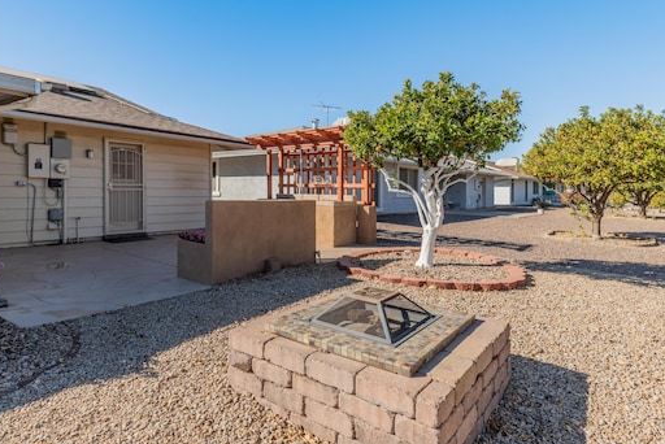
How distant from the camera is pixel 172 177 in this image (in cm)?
990

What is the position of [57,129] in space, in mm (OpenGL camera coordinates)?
(-5626, 1910, -7992)

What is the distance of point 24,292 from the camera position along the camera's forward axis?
461cm

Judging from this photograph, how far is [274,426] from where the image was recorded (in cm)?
220

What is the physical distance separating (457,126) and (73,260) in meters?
6.46

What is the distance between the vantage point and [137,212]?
940 cm

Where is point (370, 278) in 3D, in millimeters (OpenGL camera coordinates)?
(536, -785, -5477)

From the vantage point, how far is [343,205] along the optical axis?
28.0ft

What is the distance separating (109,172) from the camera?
882cm

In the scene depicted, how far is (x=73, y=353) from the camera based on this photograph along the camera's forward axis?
3.08 m

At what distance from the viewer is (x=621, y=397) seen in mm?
2573

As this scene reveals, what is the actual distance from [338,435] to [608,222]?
18.2 metres

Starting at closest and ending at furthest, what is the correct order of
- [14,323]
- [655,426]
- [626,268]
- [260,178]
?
[655,426] < [14,323] < [626,268] < [260,178]

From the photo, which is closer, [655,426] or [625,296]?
[655,426]

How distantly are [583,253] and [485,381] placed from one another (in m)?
7.80

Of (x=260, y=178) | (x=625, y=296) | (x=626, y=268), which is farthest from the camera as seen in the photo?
(x=260, y=178)

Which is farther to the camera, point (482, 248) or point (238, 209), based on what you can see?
point (482, 248)

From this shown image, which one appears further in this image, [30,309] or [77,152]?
[77,152]

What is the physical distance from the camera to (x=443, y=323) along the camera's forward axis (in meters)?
2.54

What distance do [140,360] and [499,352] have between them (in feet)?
8.39

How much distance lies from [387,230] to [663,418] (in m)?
9.62

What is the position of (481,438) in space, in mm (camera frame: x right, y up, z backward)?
(806, -1169, -2137)

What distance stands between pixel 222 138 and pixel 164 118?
170 centimetres
